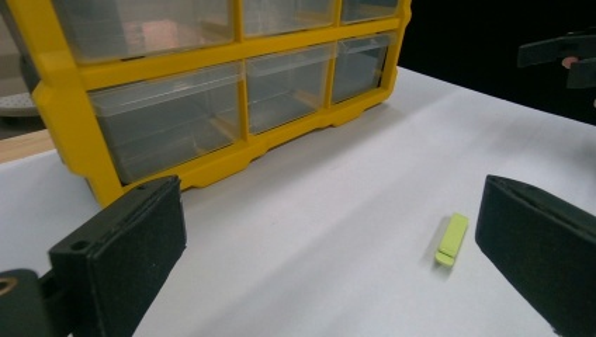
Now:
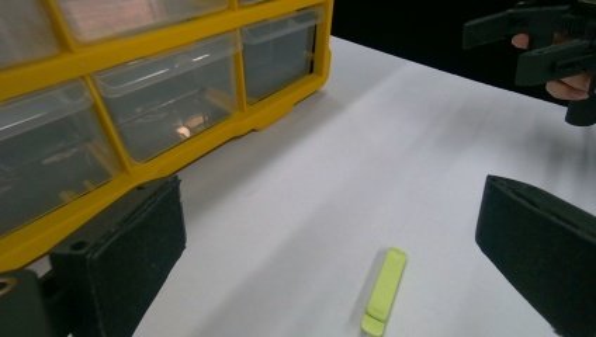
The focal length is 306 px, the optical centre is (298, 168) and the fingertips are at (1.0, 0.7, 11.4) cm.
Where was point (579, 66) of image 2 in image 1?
out of view
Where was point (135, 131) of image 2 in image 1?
[252, 111]
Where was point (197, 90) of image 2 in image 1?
[287, 91]
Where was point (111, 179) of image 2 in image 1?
[232, 142]
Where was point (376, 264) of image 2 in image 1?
[442, 224]
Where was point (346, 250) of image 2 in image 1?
[416, 213]
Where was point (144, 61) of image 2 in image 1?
[275, 55]
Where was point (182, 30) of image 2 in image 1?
[302, 36]
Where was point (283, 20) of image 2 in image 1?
[367, 39]
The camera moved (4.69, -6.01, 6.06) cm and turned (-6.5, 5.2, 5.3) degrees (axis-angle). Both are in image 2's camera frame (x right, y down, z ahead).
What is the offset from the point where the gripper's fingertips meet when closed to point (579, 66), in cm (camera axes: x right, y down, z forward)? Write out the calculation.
In image 1: out of view, so can't triangulate
Depth ≈ 20.8 cm
Right of the camera ≈ 19.3 cm
Down from the camera ≈ -7.0 cm
From the fingertips = (right, down, depth) − fingertips = (19.3, -7.0, 20.8) − (1.0, 0.7, 11.4) = (18.3, -7.7, 9.4) cm
Between the fingers? no
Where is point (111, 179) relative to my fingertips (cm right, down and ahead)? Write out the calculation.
In image 1: (232, 142)
Lens distortion: small
Corrected for the turn = (232, 142) rotated by (6.5, -5.2, -5.3) degrees = (197, 113)
Parallax in x = 197 − 111 = 86 px
Pixels from centre = 197 − 298 = -101 px
Depth = (focal length × move right − pixels from centre × move ahead) ÷ parallax = (306 × 4.69 − (-101) × 6.06) ÷ 86 = (1435.14 − (-612.06)) ÷ 86 = 2047.2 ÷ 86 = 23.8 cm
Right of the camera = (x − centre x) × depth ÷ focal length = (111 − 298) × 23.8 ÷ 306 = -14.5 cm
Down from the camera = (y − centre y) × depth ÷ focal length = (179 − 168) × 23.8 ÷ 306 = 0.9 cm
From the fingertips = (right, down, depth) − fingertips = (-14.5, 0.9, 23.8) − (1.0, 0.7, 11.4) = (-15.5, 0.2, 12.4) cm
Between the fingers? no
